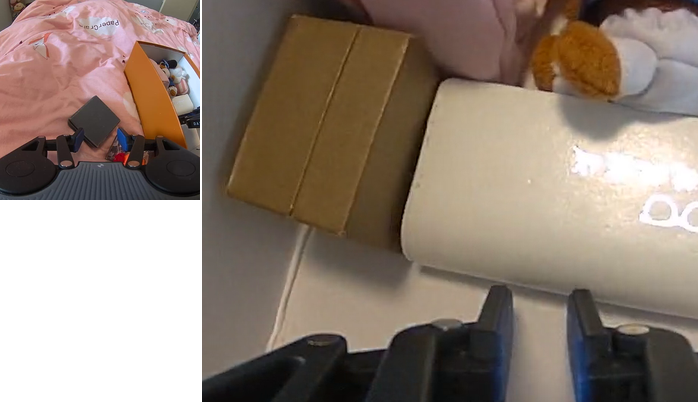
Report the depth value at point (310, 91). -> 18.4 cm.
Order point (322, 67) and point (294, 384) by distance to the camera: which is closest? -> Point (294, 384).
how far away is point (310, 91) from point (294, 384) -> 12.4 cm.
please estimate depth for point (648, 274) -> 16.8 cm.
